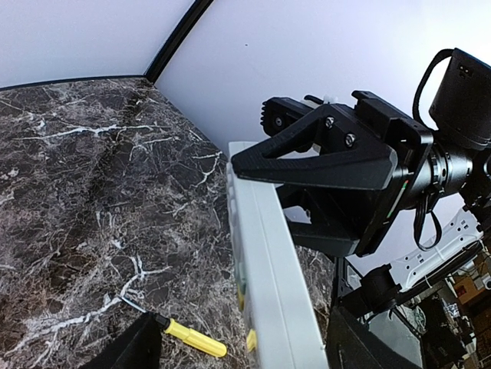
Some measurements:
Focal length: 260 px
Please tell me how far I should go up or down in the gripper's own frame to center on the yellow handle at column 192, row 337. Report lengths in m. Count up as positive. -0.176
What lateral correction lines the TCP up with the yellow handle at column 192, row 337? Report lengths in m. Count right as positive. -0.056
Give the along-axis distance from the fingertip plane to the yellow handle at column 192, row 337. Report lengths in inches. 4.2
